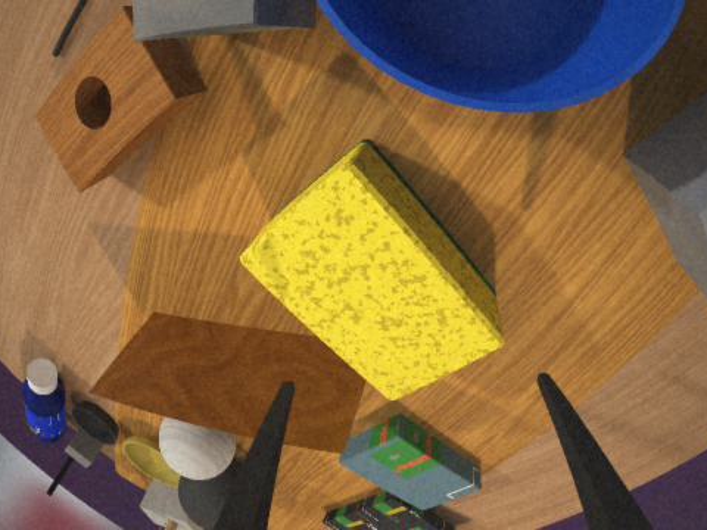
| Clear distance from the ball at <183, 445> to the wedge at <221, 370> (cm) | 4.2 |
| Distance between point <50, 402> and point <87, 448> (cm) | 9.0 |
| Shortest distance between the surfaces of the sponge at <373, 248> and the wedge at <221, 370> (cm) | 1.0 |
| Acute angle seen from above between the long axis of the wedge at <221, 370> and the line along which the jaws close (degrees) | 4 |
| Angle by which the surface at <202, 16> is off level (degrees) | 0 |
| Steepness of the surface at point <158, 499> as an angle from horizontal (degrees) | 90 |
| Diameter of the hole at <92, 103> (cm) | 2.5 |
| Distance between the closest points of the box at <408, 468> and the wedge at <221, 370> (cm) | 3.6 |
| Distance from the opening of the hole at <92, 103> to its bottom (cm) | 2.4 |
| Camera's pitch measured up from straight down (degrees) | 32 |
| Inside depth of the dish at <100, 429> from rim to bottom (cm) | 0.9 |
